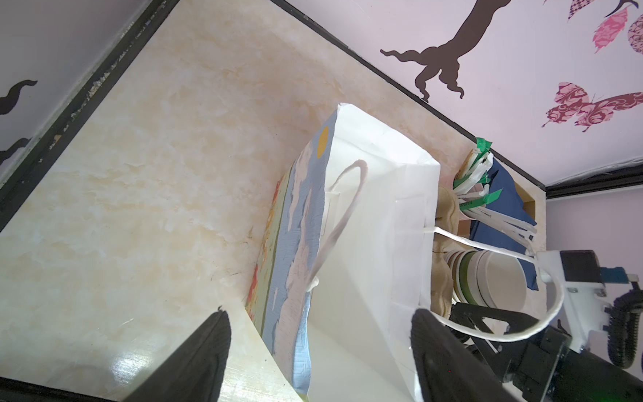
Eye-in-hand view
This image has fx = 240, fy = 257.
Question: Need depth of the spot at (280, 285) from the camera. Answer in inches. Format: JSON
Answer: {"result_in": 9.6}

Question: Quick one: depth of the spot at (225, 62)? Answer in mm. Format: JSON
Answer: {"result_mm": 455}

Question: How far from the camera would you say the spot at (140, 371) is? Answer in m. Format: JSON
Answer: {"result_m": 0.340}

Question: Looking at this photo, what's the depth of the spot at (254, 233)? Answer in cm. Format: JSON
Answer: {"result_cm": 42.7}

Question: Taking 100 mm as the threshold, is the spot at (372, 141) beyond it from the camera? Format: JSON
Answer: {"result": true}

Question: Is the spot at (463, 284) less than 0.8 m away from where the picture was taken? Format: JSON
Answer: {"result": true}

